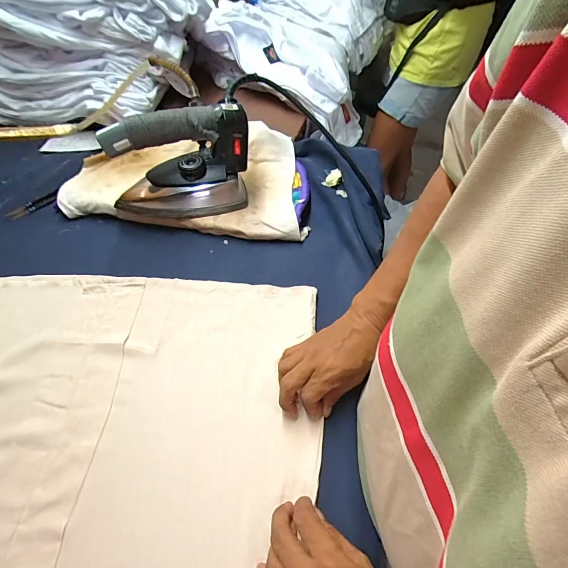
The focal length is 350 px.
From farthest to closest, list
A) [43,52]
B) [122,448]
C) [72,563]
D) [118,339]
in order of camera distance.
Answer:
[43,52], [118,339], [122,448], [72,563]

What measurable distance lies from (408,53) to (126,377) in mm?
1168

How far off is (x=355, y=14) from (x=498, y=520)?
48.84 inches

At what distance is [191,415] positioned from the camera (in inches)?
14.72

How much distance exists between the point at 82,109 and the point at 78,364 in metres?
0.517

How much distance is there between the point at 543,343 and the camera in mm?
147

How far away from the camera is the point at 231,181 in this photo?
0.517m

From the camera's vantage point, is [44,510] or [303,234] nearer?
[44,510]

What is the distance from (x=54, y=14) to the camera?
0.603 m

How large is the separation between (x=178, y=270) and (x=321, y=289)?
0.661 ft

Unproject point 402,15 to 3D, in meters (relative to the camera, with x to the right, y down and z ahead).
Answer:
(0.337, -0.762, 1.001)

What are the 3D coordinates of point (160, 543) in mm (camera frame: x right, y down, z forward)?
(-107, 225, 305)

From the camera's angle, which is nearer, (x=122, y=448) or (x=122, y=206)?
(x=122, y=448)

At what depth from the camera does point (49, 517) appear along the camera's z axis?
0.318m

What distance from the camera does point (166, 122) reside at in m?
0.460

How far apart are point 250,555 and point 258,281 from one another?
0.297 metres

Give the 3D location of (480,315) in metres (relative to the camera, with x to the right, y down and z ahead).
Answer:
(0.102, 0.016, 0.183)

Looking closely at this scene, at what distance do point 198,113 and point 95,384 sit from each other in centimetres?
36.2

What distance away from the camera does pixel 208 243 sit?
20.99 inches

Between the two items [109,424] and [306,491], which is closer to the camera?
[306,491]

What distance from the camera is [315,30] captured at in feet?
3.322

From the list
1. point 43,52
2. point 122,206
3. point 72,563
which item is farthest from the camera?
point 43,52

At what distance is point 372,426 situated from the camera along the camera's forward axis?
0.303 meters
